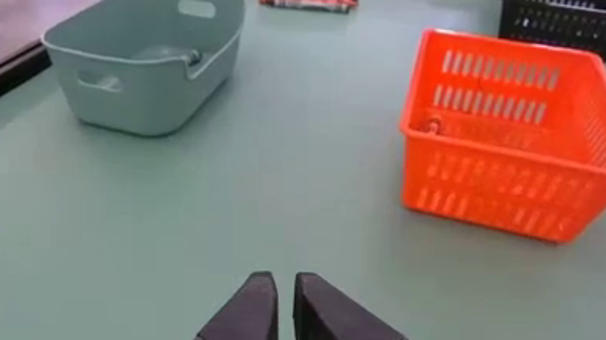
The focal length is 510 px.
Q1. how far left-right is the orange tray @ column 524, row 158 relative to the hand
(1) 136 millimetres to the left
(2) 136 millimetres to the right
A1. 2

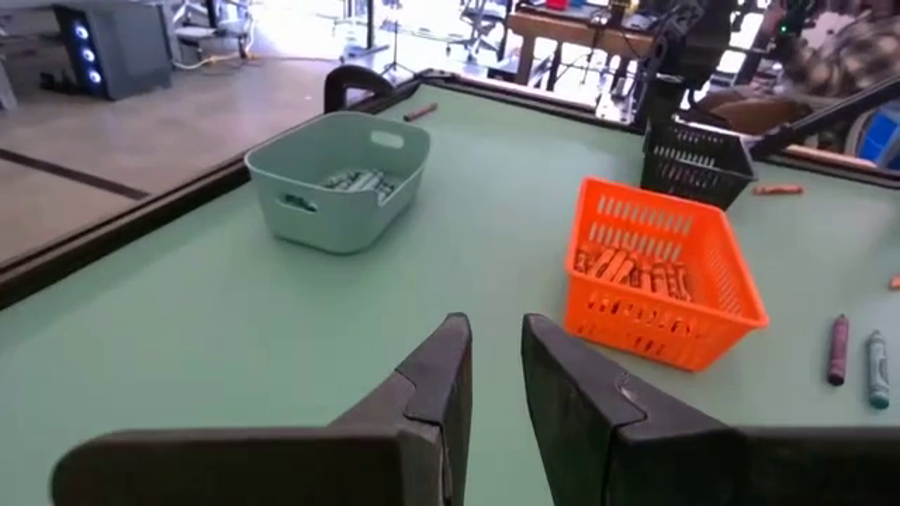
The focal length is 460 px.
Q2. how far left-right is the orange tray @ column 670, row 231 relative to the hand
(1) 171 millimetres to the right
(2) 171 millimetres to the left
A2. 1

